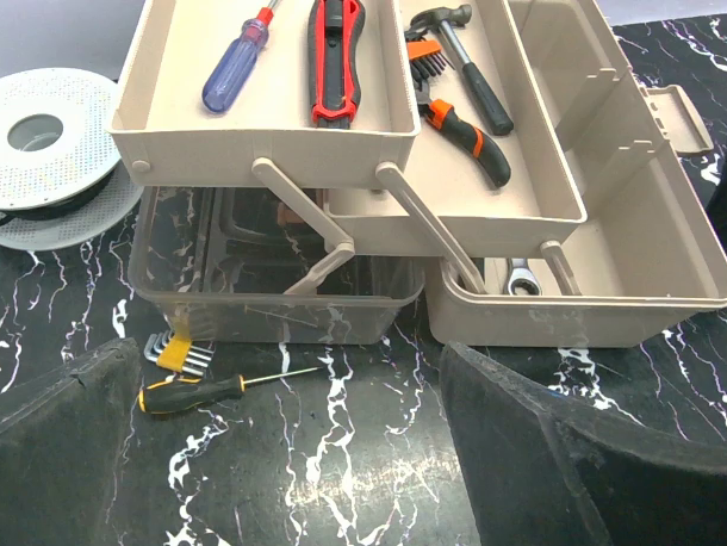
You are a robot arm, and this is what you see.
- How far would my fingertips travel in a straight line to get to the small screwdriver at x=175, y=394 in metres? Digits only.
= 0.288
